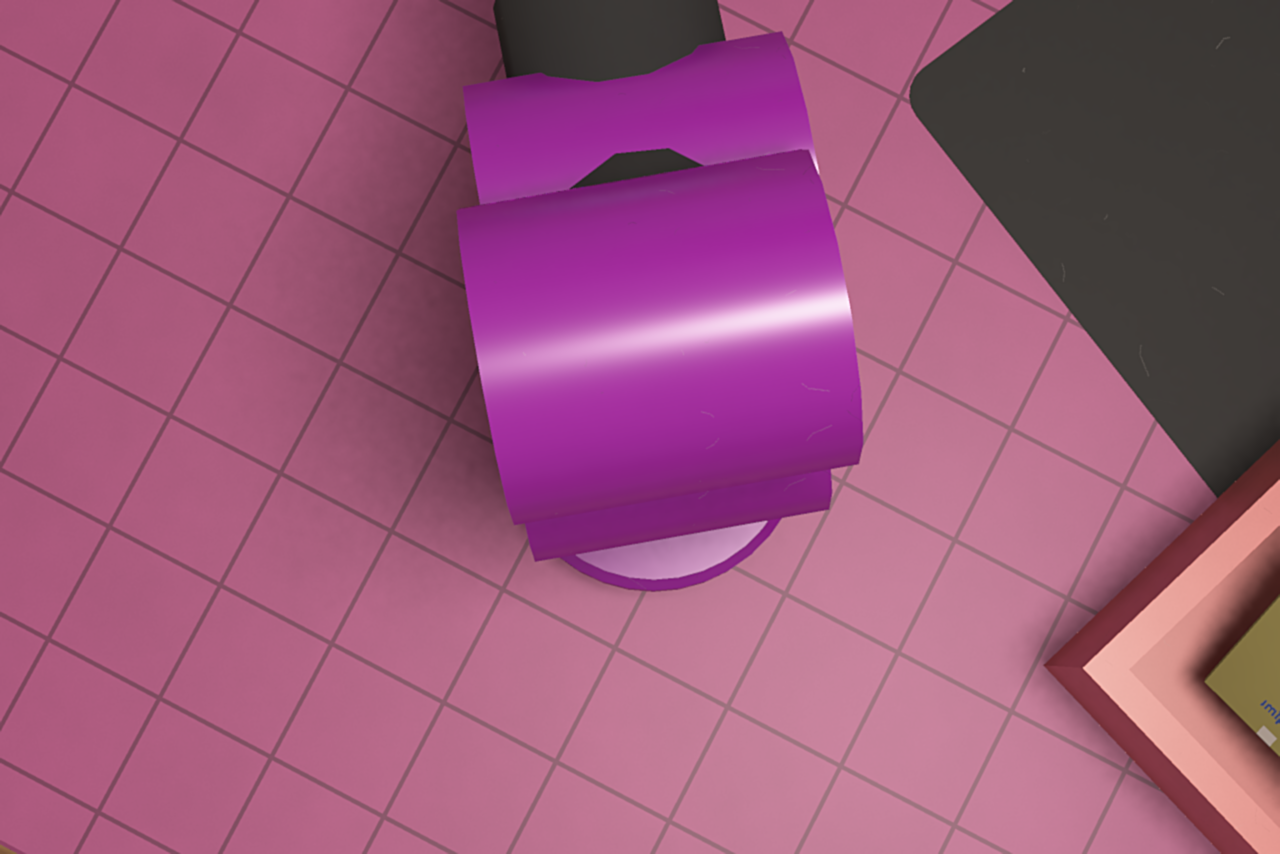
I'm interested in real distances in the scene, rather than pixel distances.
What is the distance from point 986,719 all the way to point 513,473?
1.147 ft

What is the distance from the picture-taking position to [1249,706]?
31.56 inches

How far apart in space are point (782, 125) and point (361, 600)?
12.74 inches

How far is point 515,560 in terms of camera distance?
33.36 inches

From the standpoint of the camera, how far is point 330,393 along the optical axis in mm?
854

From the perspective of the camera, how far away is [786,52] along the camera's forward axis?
616 millimetres

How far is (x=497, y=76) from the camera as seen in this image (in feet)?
2.842

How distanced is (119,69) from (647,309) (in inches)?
15.87

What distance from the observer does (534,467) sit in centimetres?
55.2

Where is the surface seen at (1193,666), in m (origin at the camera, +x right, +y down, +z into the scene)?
(0.215, 0.093, 0.841)

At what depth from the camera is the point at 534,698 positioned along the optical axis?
84.2 cm

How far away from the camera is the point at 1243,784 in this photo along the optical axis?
83.6cm

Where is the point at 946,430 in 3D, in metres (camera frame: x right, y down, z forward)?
(0.121, 0.001, 0.853)

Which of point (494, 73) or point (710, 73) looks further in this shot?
point (494, 73)

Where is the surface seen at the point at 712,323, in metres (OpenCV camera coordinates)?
(0.018, -0.026, 0.542)

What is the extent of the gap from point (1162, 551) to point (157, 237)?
416 mm

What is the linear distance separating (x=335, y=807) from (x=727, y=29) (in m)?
0.345

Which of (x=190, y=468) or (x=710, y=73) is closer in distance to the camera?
(x=710, y=73)

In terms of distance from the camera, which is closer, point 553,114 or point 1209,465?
point 553,114

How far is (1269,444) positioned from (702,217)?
386 millimetres

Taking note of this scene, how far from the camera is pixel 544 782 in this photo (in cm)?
83.9
